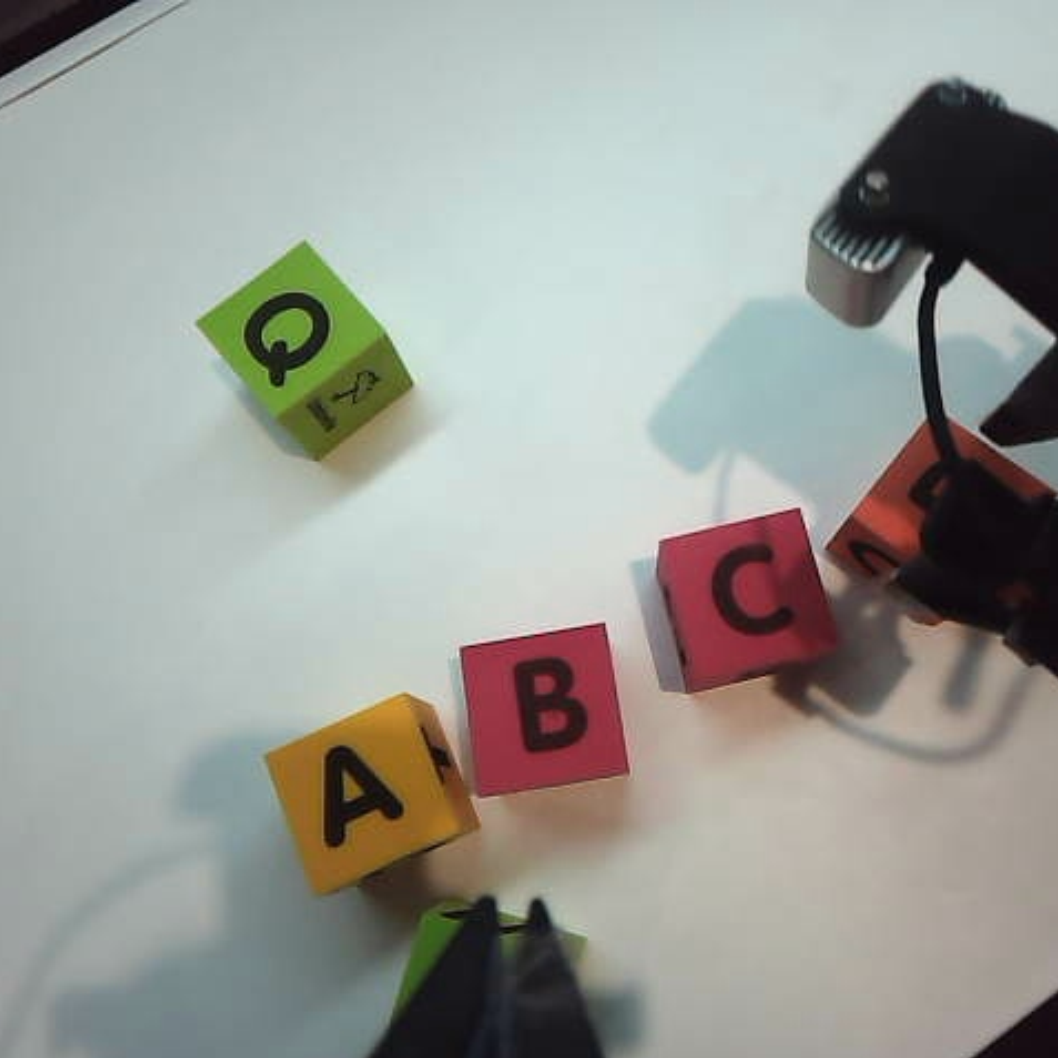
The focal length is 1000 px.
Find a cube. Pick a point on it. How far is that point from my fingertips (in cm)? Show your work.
Where the fingertips would meet: at (508, 938), depth ≈ 9.5 cm
Cube: at (744, 588), depth ≈ 34.3 cm
Ahead = object depth − fingertip depth = 34.3 − 9.5 = 24.8 cm
Right of the fingertips ≈ 5.6 cm
Down from the fingertips ≈ -1.9 cm
Distance = √(ahead² + right² + down²) = √(24.8² + 5.6² + (-1.9)²) = 25.5 cm
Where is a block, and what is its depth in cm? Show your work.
Position in the image: (300, 338)
Opposite edges: (252, 279), (366, 421)
Span in pixels = √((366 − 252)² + (421 − 279)²) = 182 px
Actual span ≈ 6.8 cm
Distance = focal length × actual span ÷ span in pixels = 1000 × 6.8 ÷ 182 = 37.4 cm
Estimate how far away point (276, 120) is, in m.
0.453
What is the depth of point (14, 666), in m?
0.396
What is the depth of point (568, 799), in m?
0.376
